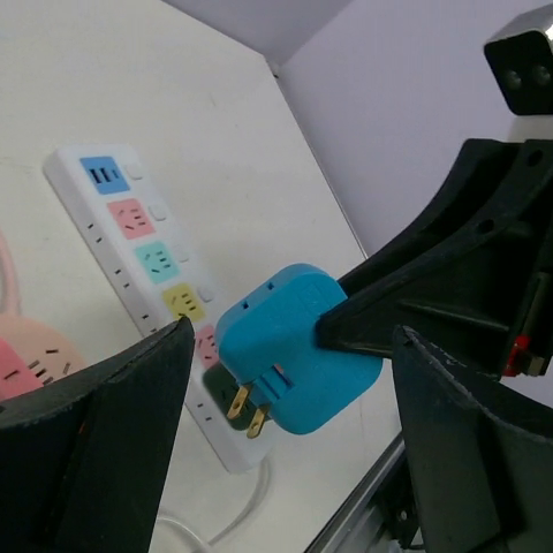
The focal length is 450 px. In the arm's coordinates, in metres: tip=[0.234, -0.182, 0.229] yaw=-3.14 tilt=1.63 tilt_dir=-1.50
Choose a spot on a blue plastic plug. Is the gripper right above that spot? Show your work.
Blue plastic plug: pixel (302, 383)
Going straight down, the gripper lands at: (7, 487)
Error right in the image: about 0.037 m
Error up in the image: about 0.010 m
Image right, in the arm's axes = (cos(yaw), sin(yaw)) = (cos(-3.14), sin(-3.14)) = (-1.000, -0.002)
Image up, in the arm's axes = (-sin(yaw), cos(yaw)) = (0.002, -1.000)
Move = error right * image right + error up * image up = 0.037 * (-1.000, -0.002) + 0.010 * (0.002, -1.000) = (-0.037, -0.010) m
New position = tip + move = (0.234, -0.182) + (-0.037, -0.010) = (0.197, -0.192) m
Length of the move = sqrt((-0.037)^2 + (-0.010)^2) = 0.038 m
Lined up (within 0.02 m)? 0.038 >= 0.02, so no
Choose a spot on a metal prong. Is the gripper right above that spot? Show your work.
Metal prong: pixel (258, 421)
Going straight down, the gripper lands at: (7, 487)
Error right in the image: about 0.036 m
Error up in the image: about 0.000 m
Image right, in the arm's axes = (cos(yaw), sin(yaw)) = (cos(-3.14), sin(-3.14)) = (-1.000, -0.002)
Image up, in the arm's axes = (-sin(yaw), cos(yaw)) = (0.002, -1.000)
Move = error right * image right + error up * image up = 0.036 * (-1.000, -0.002) + 0.000 * (0.002, -1.000) = (-0.036, 0.000) m
New position = tip + move = (0.234, -0.182) + (-0.036, 0.000) = (0.198, -0.182) m
Length of the move = sqrt((-0.036)^2 + 0.000^2) = 0.036 m
Lined up (within 0.02 m)? 0.036 >= 0.02, so no
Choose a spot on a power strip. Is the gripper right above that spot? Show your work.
Power strip: pixel (133, 235)
Going straight down, the gripper lands at: (7, 487)
Error right in the image: about -0.005 m, ignoring height (the point only appears right of the landing spot because of the viewpoint)
Error up in the image: about 0.190 m
Image right, in the arm's axes = (cos(yaw), sin(yaw)) = (cos(-3.14), sin(-3.14)) = (-1.000, -0.002)
Image up, in the arm's axes = (-sin(yaw), cos(yaw)) = (0.002, -1.000)
Move = error right * image right + error up * image up = -0.005 * (-1.000, -0.002) + 0.190 * (0.002, -1.000) = (0.005, -0.190) m
New position = tip + move = (0.234, -0.182) + (0.005, -0.190) = (0.239, -0.372) m
Length of the move = sqrt(0.005^2 + (-0.190)^2) = 0.190 m
Lined up (within 0.02 m)? 0.190 >= 0.02, so no
